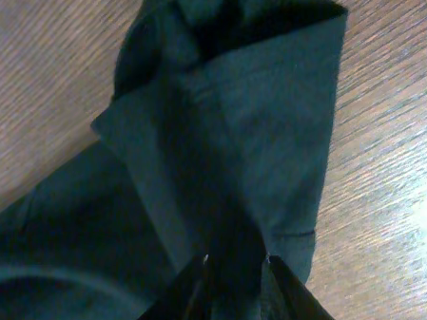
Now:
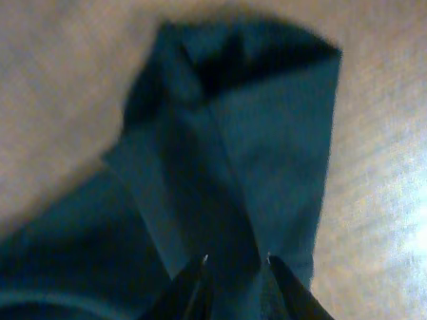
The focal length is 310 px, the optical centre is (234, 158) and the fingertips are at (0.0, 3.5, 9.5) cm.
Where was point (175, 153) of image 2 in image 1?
[170, 120]
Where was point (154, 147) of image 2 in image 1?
[148, 114]
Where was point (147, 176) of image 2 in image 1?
[142, 147]
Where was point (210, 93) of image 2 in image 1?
[207, 55]
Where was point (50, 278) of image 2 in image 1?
[47, 254]
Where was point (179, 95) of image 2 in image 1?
[174, 59]
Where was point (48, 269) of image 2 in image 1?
[43, 244]
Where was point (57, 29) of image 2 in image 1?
out of view
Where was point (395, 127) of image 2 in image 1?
[402, 91]
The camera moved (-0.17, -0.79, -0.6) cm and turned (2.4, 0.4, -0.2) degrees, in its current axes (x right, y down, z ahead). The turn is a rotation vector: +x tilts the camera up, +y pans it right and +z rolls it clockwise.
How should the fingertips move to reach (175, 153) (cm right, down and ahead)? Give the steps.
Same point in image 1: (170, 120)
Lens distortion: small
Without the rotation = (170, 120) rotated by (-2.4, -0.4, 0.2) degrees = (168, 133)
Disparity in y = 133 − 153 = -20 px
Pixels from centre = 133 − 158 = -25 px
Depth = (focal length × move down − pixels from centre × move ahead) / disparity = (310 × (-0.79) − (-25) × (-0.6)) / (-20) = (-244.9 − 15) / (-20) = -259.9 / (-20) = 13.0 cm
Right of the camera = (x − centre x) × depth / focal length = (175 − 234) × 13.0 / 310 = -2.5 cm
Down from the camera = (y − centre y) × depth / focal length = (153 − 158) × 13.0 / 310 = -0.2 cm
Offset = (right, down, depth) − fingertips = (-2.5, -0.2, 13.0) − (0.0, 3.5, 9.5) = (-2.5, -3.7, 3.5) cm
Would the fingertips close on that exact spot? no
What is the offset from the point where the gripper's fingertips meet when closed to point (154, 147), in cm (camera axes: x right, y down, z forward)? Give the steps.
Same point in image 1: (148, 114)
Lens distortion: small
Without the rotation = (148, 114) rotated by (-2.4, -0.4, 0.2) degrees = (146, 127)
Disparity in y = 127 − 147 = -20 px
Pixels from centre = 127 − 158 = -31 px
Depth = (focal length × move down − pixels from centre × move ahead) / disparity = (310 × (-0.79) − (-31) × (-0.6)) / (-20) = (-244.9 − 18.6) / (-20) = -263.5 / (-20) = 13.2 cm
Right of the camera = (x − centre x) × depth / focal length = (154 − 234) × 13.2 / 310 = -3.4 cm
Down from the camera = (y − centre y) × depth / focal length = (147 − 158) × 13.2 / 310 = -0.5 cm
Offset = (right, down, depth) − fingertips = (-3.4, -0.5, 13.2) − (0.0, 3.5, 9.5) = (-3.4, -4.0, 3.7) cm
Would the fingertips close on that exact spot? no
